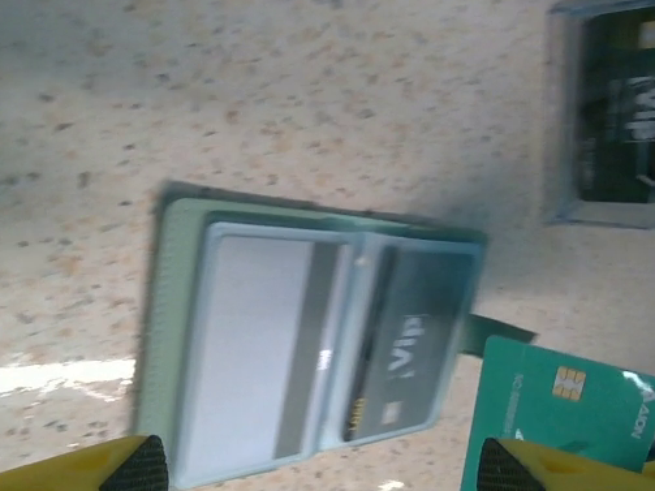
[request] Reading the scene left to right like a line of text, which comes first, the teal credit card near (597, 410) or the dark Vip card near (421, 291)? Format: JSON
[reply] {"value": "the dark Vip card"}
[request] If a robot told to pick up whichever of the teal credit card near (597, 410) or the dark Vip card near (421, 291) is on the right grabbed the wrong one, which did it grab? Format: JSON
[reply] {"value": "the dark Vip card"}
